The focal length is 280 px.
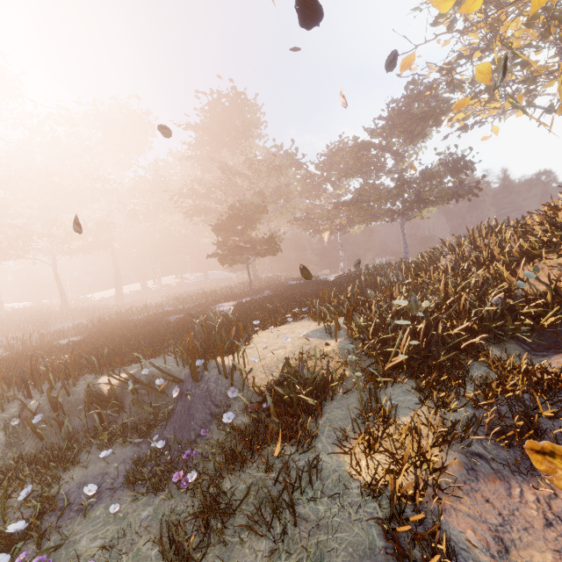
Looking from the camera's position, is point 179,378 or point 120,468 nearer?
point 120,468

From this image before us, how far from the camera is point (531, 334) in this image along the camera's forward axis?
8094mm

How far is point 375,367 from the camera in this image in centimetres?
670

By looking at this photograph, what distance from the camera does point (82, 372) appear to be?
379 inches

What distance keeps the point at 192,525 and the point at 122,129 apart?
195ft

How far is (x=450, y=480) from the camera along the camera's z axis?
3764 mm

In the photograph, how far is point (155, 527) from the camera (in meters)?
4.32

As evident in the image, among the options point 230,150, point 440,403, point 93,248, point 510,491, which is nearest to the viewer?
point 510,491

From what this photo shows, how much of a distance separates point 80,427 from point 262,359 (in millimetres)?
5403

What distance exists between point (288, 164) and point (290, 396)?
127ft

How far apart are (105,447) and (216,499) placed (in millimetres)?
4042

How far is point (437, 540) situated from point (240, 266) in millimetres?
50398

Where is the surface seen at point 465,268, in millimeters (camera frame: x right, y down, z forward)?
(7380, -508, 11219)

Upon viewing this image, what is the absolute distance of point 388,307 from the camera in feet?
30.6

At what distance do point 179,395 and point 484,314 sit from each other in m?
8.55

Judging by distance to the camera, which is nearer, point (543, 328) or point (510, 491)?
point (510, 491)

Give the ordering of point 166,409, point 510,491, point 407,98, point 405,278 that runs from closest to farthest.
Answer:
point 510,491
point 166,409
point 405,278
point 407,98

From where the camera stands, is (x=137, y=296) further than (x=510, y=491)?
Yes

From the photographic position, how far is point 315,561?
3152 millimetres

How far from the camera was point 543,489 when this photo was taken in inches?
151

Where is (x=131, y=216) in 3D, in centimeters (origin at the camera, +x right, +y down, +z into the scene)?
(-2567, -1107, 4819)

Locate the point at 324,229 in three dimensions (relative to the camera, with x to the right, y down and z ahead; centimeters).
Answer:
(807, -954, 5219)

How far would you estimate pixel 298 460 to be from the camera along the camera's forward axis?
185 inches
